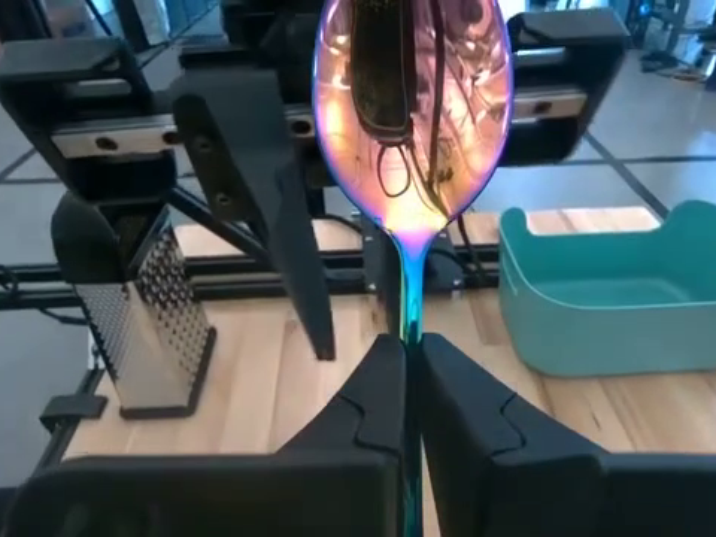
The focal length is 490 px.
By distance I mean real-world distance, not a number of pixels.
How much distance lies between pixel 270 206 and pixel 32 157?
12.033 ft

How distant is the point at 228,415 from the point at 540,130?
419 mm

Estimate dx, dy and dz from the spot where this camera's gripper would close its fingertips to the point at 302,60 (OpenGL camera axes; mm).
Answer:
(-30, 84, -42)

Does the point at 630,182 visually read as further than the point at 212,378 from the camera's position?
Yes

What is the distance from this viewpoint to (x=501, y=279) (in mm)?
557

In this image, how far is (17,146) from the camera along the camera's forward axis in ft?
10.531

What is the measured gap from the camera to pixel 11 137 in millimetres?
3331

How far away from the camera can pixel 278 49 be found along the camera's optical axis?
14.8cm

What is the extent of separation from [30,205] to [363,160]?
3062 millimetres

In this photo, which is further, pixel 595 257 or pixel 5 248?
pixel 5 248

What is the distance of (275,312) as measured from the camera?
611 millimetres

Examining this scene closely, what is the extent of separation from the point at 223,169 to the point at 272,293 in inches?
19.37

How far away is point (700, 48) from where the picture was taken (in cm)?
389.8

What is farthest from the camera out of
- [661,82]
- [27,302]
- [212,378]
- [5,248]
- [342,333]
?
[661,82]

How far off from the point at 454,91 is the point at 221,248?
0.639 m

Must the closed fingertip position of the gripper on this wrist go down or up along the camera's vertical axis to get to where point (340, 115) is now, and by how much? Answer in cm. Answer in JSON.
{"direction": "up", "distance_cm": 5.0}

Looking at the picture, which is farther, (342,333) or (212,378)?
(342,333)

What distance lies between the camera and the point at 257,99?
0.435ft

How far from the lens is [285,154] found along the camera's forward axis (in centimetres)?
13.4

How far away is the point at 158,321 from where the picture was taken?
0.443 m

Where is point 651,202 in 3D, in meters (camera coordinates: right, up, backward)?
(1.439, 0.326, -2.327)

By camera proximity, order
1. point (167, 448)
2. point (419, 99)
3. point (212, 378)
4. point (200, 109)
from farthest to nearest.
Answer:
point (212, 378) > point (167, 448) > point (200, 109) > point (419, 99)

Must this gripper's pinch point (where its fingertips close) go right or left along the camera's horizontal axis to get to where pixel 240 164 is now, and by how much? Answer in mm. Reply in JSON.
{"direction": "left", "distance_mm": 45}

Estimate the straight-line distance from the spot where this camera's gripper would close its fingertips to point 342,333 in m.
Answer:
0.473

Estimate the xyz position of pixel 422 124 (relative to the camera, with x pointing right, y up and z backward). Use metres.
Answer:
(0.013, 0.029, -0.099)

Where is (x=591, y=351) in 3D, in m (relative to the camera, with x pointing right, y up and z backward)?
(0.230, -0.082, -0.470)

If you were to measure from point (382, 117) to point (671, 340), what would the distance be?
47.9 cm
